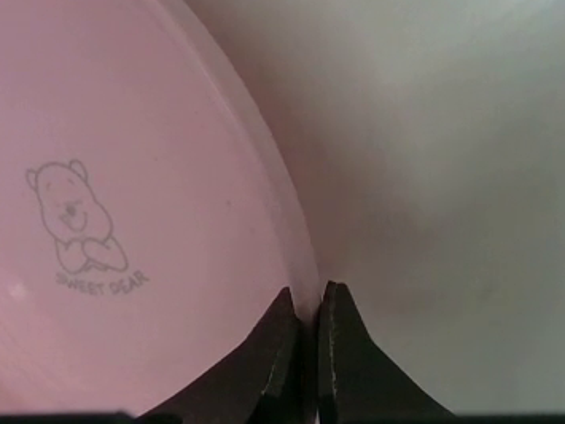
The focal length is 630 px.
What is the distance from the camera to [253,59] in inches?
6.94

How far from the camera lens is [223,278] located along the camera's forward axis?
0.570ft

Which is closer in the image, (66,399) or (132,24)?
(132,24)

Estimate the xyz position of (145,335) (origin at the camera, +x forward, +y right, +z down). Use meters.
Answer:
(0.202, -0.043, 0.039)

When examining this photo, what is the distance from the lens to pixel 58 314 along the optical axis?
0.223m

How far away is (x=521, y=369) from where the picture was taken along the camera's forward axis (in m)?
0.168

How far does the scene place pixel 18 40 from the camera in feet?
0.587

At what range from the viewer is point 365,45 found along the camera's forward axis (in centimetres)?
16.0

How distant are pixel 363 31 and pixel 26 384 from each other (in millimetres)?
177

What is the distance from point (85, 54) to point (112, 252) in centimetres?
5.9

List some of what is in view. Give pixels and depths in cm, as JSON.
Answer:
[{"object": "pink plate", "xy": [18, 149], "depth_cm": 19.8}]

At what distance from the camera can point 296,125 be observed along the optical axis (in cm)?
17.6

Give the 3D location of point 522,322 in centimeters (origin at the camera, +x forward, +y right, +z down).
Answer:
(16.3, 6.4, 3.0)

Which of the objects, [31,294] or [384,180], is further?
[31,294]

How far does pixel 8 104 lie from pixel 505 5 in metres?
0.141

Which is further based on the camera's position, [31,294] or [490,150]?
[31,294]

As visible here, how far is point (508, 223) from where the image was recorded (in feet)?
0.513

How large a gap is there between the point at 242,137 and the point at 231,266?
0.132 ft
